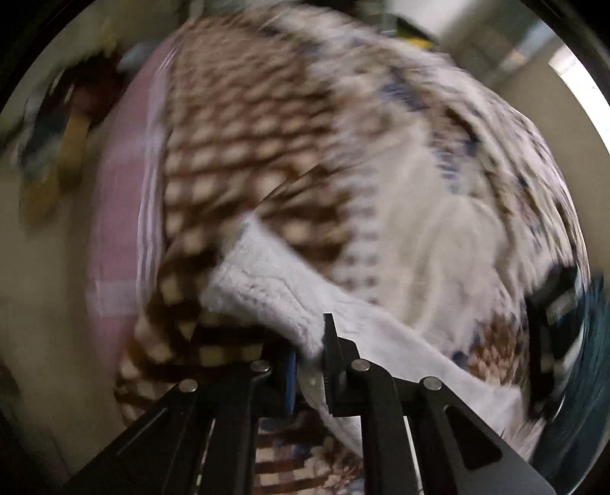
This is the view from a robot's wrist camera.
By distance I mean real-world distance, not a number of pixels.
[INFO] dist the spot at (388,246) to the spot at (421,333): 3.4 inches
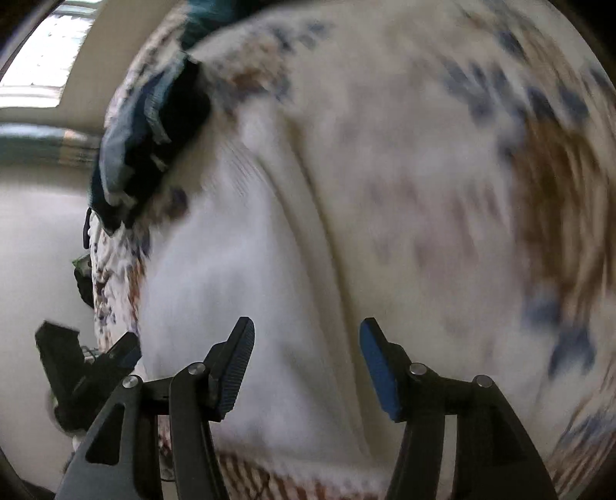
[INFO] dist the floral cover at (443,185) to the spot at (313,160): 4.3 inches
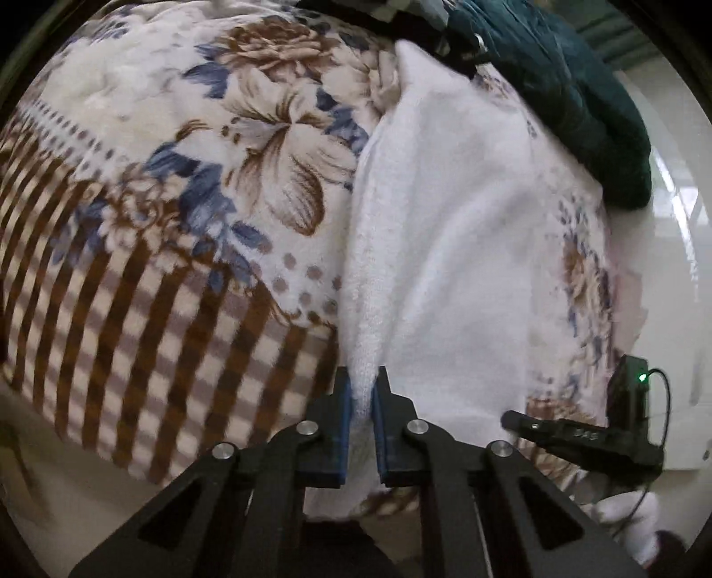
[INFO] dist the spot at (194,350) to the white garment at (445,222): 7.6 inches
